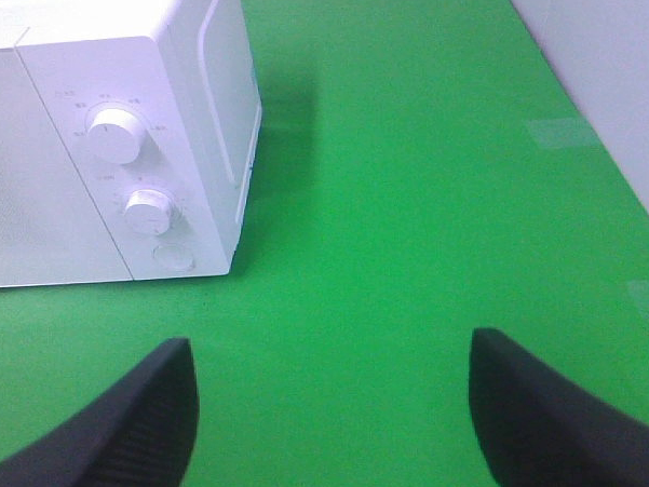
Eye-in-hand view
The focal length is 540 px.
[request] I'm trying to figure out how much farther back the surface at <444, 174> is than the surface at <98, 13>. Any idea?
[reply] 23.3 cm
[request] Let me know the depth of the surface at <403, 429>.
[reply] 39.6 cm
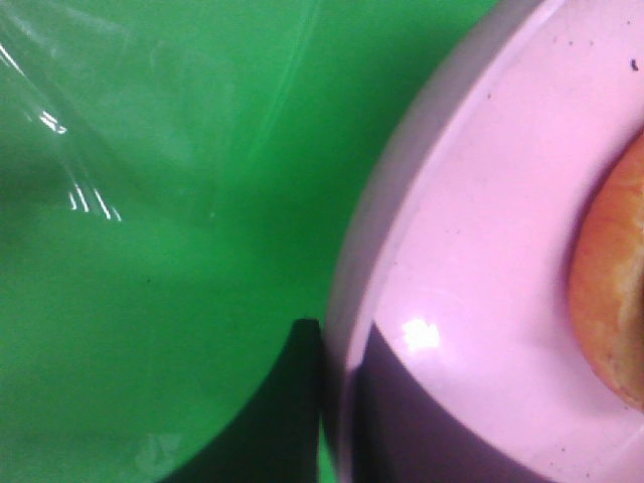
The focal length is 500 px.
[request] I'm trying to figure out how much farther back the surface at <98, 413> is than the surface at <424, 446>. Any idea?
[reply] 13.3 cm
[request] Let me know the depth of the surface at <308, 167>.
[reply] 21.3 cm
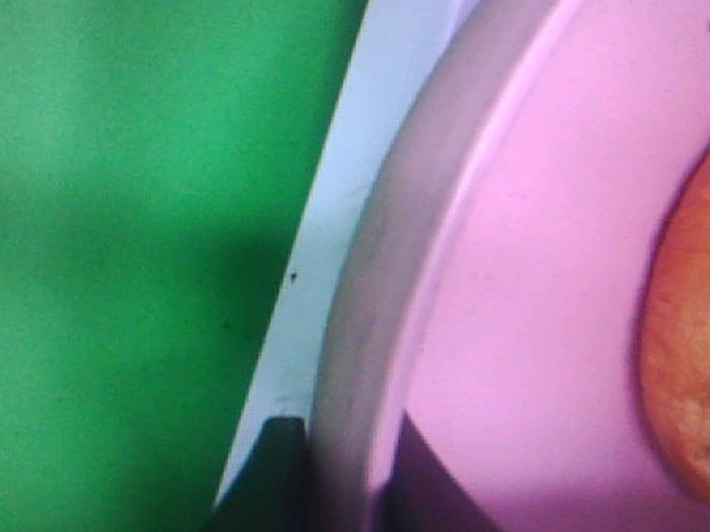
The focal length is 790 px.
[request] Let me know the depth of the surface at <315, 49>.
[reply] 19.4 cm
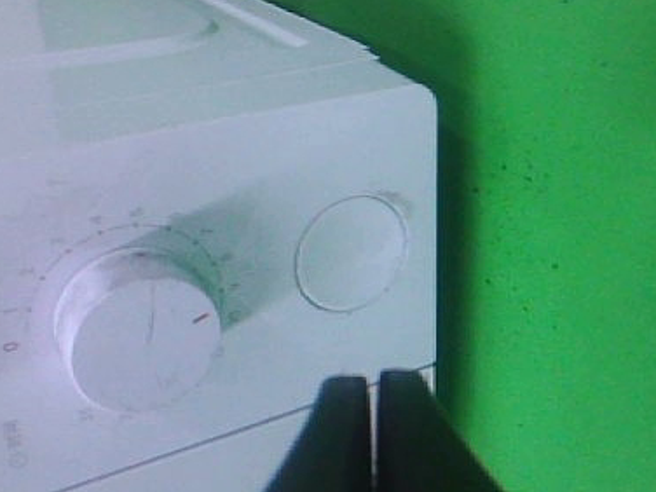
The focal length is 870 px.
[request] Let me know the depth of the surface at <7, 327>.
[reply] 20.9 cm
